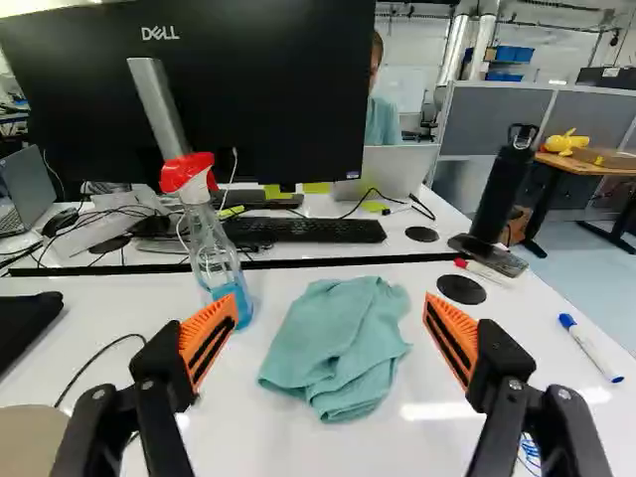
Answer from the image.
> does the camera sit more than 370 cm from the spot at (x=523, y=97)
No.
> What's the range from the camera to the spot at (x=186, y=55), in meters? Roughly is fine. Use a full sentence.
Seen from the camera, the spot at (x=186, y=55) lies at a depth of 0.44 m.
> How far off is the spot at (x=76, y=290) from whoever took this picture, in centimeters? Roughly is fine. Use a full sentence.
The camera is separated from the spot at (x=76, y=290) by 46 cm.
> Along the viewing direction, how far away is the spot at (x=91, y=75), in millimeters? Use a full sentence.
Measured from the camera, the spot at (x=91, y=75) is 436 mm away.
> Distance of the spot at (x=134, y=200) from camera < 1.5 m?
Yes.
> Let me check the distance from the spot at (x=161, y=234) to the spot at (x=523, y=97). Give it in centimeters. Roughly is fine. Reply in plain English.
Straight-line distance, the spot at (x=161, y=234) to the spot at (x=523, y=97): 253 cm.
